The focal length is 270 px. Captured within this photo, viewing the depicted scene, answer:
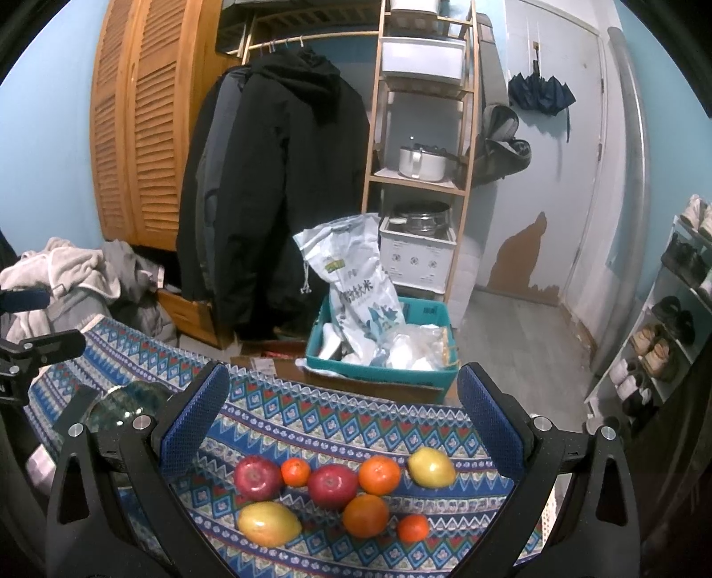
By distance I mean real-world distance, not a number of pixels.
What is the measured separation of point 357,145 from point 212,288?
62.4 centimetres

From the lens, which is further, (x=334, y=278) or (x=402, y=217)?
(x=402, y=217)

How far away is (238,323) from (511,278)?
155.1 cm

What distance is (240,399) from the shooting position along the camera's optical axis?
0.434 meters

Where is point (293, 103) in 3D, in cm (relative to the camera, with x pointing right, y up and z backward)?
(-12.6, 45.8, -56.5)

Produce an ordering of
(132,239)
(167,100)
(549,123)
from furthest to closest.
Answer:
(549,123) > (132,239) > (167,100)

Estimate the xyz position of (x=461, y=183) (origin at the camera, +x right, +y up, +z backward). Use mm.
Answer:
(350, 311, -727)

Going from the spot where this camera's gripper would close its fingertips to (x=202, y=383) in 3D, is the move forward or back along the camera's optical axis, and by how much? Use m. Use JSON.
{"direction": "back", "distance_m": 0.044}

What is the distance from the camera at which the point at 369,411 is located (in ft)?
1.439

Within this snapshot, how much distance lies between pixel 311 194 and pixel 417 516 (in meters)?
0.678

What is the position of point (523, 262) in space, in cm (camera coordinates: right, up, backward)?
(109.3, 15.1, -141.8)

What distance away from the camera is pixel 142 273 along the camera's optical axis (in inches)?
33.84

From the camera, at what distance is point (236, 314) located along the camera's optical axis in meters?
0.705

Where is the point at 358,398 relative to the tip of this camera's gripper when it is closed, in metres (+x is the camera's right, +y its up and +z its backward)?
(0.025, -0.163, -0.338)

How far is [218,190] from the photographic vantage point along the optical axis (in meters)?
0.600

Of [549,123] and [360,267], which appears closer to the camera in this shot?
[360,267]

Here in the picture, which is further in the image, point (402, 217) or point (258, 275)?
point (402, 217)

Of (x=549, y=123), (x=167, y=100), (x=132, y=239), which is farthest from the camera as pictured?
(x=549, y=123)

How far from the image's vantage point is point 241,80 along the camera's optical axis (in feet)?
1.789

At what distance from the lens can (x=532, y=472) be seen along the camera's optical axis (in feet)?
0.149

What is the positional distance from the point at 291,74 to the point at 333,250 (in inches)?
18.99

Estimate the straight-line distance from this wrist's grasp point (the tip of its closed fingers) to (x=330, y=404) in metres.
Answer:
0.364

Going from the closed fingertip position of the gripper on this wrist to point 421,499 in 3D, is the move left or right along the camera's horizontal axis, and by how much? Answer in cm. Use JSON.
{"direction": "right", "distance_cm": 11.6}

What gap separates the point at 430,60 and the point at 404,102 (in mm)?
343

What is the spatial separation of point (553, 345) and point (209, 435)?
1.546 metres

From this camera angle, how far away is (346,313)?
2.151 ft

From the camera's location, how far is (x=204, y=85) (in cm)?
56.9
